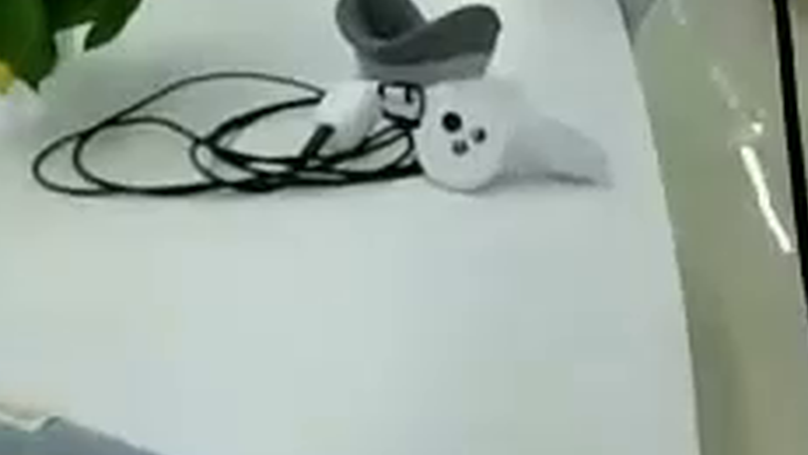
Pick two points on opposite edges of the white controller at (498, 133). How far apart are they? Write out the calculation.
Real size ≈ 11.3 cm
Endpoints: (416, 140), (573, 127)
Size in the image = √((573 - 416)² + (140 - 127)²) = 158 px
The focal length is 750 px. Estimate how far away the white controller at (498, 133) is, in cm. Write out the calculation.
Distance from the camera = focal length · real size / size in the image = 750 · 11.3 / 158 = 53.6 cm
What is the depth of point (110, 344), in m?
0.36
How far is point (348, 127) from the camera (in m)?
0.55
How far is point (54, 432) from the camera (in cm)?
30.6
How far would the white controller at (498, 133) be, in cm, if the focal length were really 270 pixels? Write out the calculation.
Distance from the camera = focal length · real size / size in the image = 270 · 11.3 / 158 = 19.3 cm
